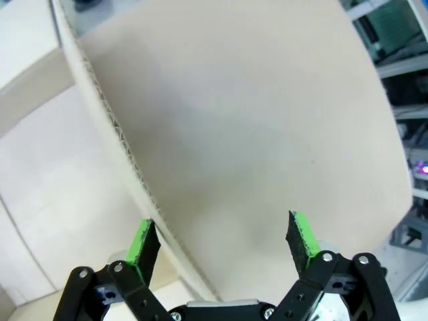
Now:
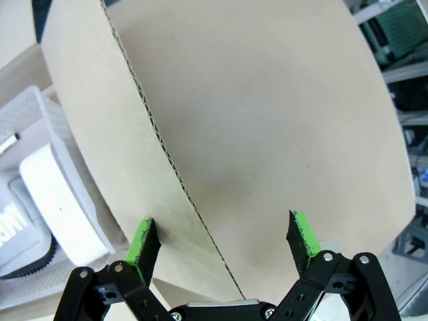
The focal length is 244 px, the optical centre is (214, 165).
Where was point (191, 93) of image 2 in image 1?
[204, 97]
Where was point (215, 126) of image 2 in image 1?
[227, 127]
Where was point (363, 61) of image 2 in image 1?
[360, 62]
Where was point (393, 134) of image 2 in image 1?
[389, 129]
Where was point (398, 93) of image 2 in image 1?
[391, 89]
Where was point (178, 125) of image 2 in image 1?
[192, 127]
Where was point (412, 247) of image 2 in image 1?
[409, 238]
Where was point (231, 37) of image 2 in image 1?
[239, 42]
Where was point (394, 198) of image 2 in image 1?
[392, 190]
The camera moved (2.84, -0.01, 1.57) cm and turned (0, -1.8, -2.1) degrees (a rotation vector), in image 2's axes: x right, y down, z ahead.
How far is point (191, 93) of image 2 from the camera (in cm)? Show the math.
Same point in image 1: (204, 97)
Lens distortion: small
With the camera's turn undone = (204, 97) rotated by (0, 1.8, 2.1) degrees = (214, 97)
Disparity in x = 214 − 191 = 23 px
Pixels from centre = 214 − 214 = 0 px
Depth = (focal length × move right − pixels from centre × move ahead) ÷ disparity = (244 × 2.84 − 0 × 1.57) ÷ 23 = (692.96 − 0) ÷ 23 = 692.96 ÷ 23 = 30.1 cm
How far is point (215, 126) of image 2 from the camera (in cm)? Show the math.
Same point in image 1: (227, 127)
Lens distortion: small
With the camera's turn undone = (227, 127) rotated by (0, 1.8, 2.1) degrees = (236, 128)
Disparity in x = 236 − 215 = 21 px
Pixels from centre = 236 − 214 = 22 px
Depth = (focal length × move right − pixels from centre × move ahead) ÷ disparity = (244 × 2.84 − 22 × 1.57) ÷ 21 = (692.96 − 34.54) ÷ 21 = 658.42 ÷ 21 = 31.4 cm
